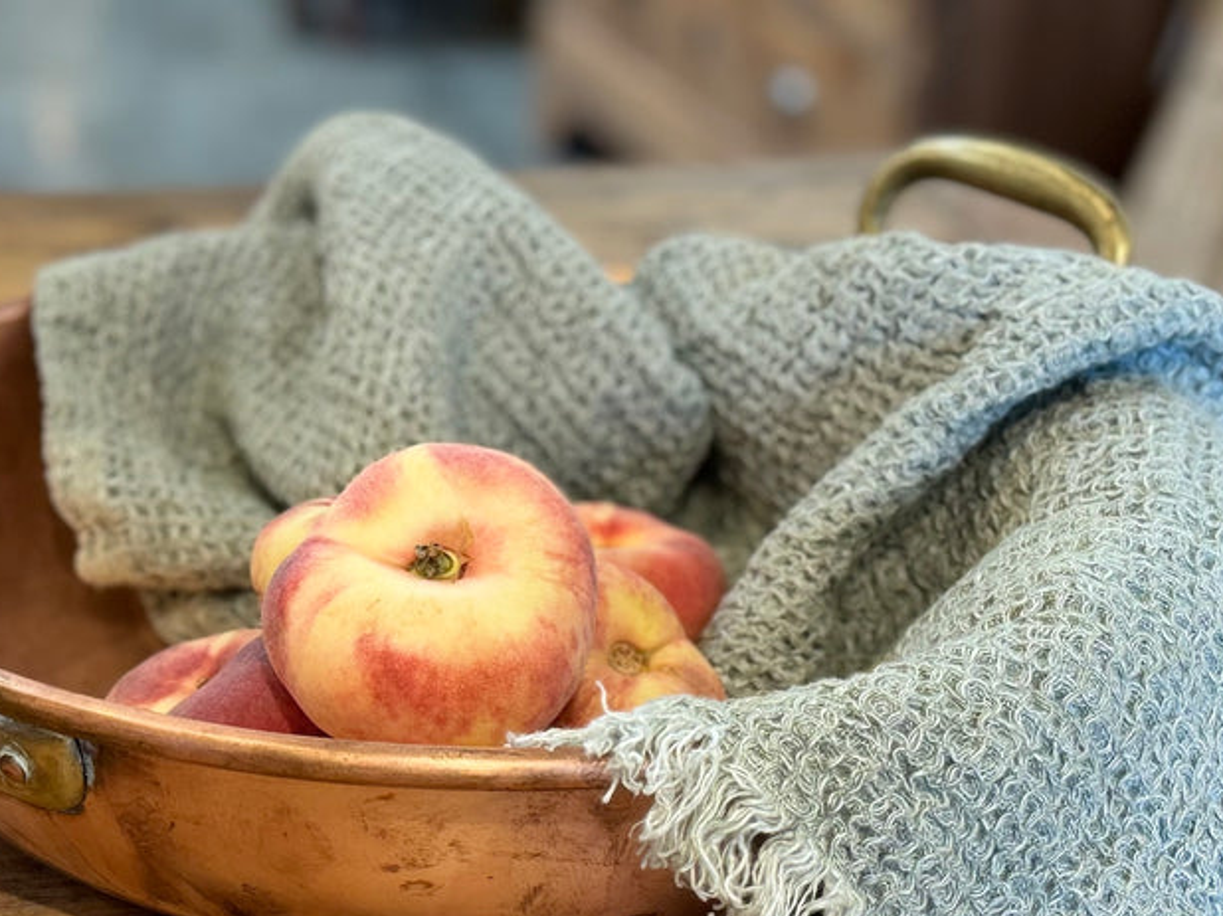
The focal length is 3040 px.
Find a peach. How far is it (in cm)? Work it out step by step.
Location: (436, 602)
Edge pixels: (278, 671), (584, 537)
Span in the image = sqrt((584 - 278)**2 + (671 - 537)**2) = 334 px
Actual span ~ 7.2 cm
Distance from the camera = focal length * actual span / span in the image = 3040 * 7.2 / 334 = 65.5 cm
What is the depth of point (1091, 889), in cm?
62.3
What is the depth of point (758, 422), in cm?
78.7
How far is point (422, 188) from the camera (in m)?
0.81
